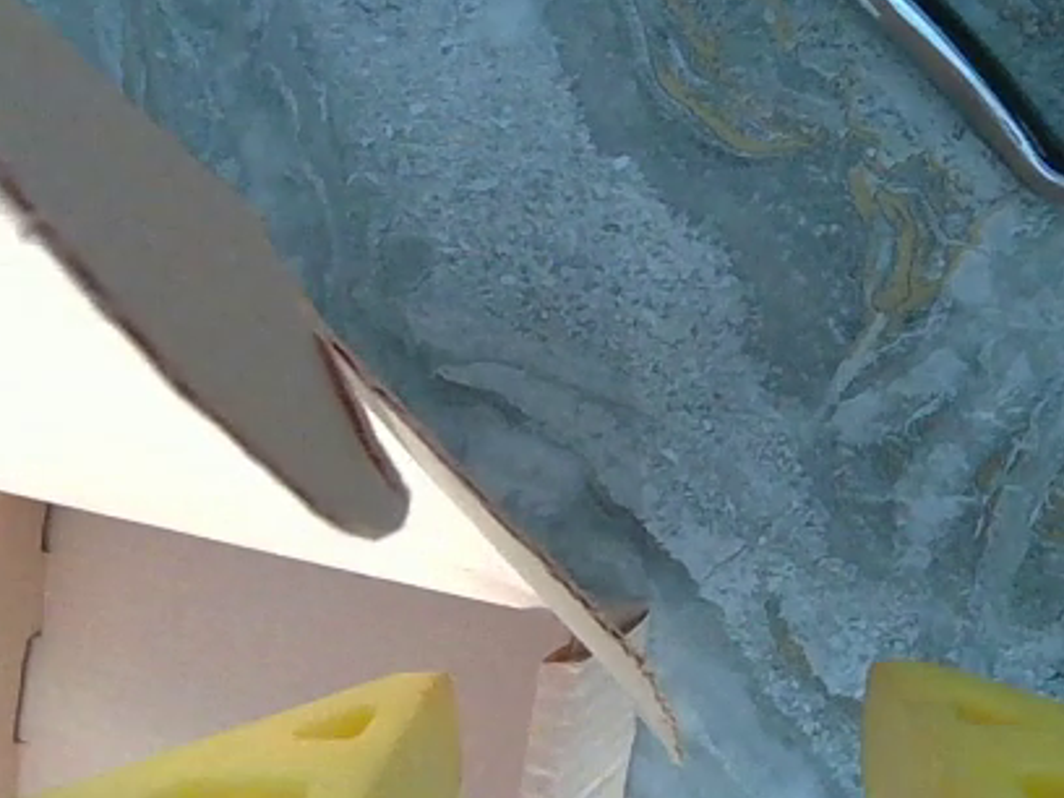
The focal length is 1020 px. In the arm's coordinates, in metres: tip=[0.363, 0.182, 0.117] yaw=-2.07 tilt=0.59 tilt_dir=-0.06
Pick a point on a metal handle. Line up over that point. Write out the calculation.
Metal handle: at (911, 14)
Going straight down, the gripper lands at: (807, 565)
Gap right in the picture ≈ 0.023 m
Gap up in the picture ≈ 0.097 m
Picture right, in the arm's axes = (cos(yaw), sin(yaw)) = (cos(-2.07), sin(-2.07)) = (-0.479, -0.878)
Picture up, in the arm's axes = (-sin(yaw), cos(yaw)) = (0.878, -0.479)
Move = gap right × picture right + gap up × picture up = 0.023 × (-0.479, -0.878) + 0.097 × (0.878, -0.479) = (0.074, -0.067) m
New position = tip + move = (0.363, 0.182) + (0.074, -0.067) = (0.437, 0.115) m
Distance to move = √(0.074² + (-0.067)²) = 0.100 m
Lined up already (within 0.02 m)? 0.100 ≥ 0.02, so no
